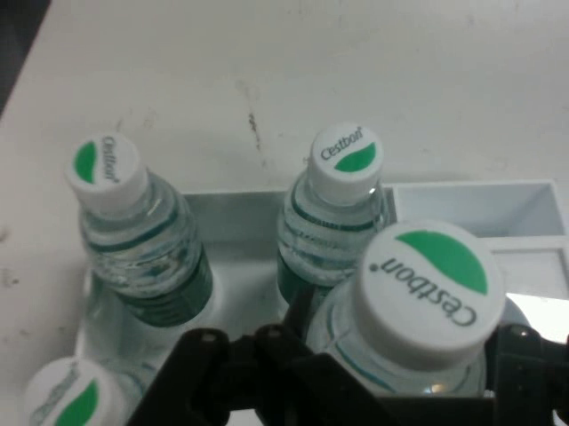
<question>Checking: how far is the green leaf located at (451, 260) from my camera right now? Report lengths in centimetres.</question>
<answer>13.2</answer>
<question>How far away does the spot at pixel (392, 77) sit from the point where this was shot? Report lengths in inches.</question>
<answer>19.5</answer>
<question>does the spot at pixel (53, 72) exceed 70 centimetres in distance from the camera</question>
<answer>no</answer>
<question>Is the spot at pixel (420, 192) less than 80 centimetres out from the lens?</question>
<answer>yes</answer>
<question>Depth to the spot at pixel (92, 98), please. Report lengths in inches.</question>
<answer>19.1</answer>
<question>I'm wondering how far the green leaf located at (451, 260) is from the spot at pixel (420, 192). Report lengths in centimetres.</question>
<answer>23.4</answer>
